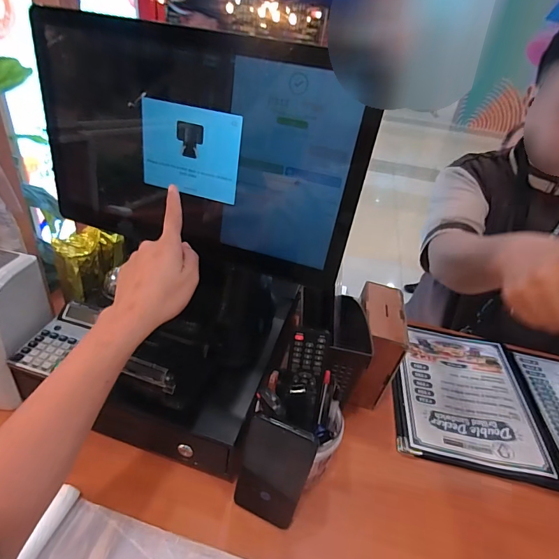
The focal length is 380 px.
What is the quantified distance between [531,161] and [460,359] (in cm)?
39.9

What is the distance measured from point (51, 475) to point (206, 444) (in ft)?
0.775

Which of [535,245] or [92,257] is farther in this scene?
[92,257]

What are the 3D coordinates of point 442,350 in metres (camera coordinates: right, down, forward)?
(0.332, 0.147, 0.798)

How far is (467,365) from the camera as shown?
76.6 cm

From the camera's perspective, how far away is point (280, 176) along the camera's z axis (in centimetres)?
40.5

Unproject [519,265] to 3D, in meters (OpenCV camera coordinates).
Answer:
(0.259, -0.015, 0.432)

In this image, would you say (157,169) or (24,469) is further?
(157,169)

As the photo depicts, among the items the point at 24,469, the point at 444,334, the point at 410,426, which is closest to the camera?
the point at 24,469

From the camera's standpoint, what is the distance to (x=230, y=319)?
1.704 ft

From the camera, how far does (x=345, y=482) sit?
534 mm

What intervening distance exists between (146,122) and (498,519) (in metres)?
0.681

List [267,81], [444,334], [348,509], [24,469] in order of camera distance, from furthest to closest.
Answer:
1. [444,334]
2. [348,509]
3. [267,81]
4. [24,469]

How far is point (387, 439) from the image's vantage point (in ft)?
1.975

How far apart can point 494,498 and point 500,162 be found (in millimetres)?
592

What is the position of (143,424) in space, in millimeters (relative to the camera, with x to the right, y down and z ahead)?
(-192, 204, 519)

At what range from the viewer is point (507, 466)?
590mm

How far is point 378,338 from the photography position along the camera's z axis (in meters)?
0.583

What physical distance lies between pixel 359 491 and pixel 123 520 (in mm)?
313

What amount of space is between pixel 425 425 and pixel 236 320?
368 mm

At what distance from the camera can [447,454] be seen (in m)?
0.598

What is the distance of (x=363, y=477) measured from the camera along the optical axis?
54.5 cm

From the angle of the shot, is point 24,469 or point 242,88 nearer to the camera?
point 24,469
